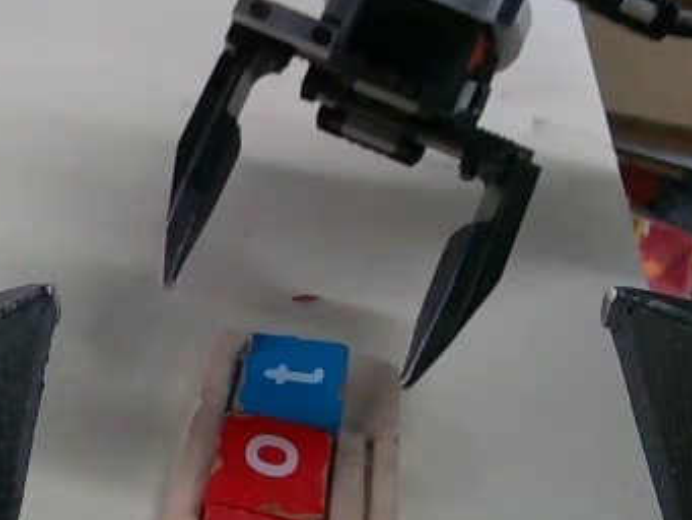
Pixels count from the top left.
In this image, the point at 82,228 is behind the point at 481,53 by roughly 0.060m.
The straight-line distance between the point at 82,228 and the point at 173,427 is 0.091m.
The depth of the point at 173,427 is 0.226m.
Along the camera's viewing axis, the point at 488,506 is 0.232m out.
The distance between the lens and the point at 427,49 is 0.212m.
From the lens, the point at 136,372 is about 0.238m away.
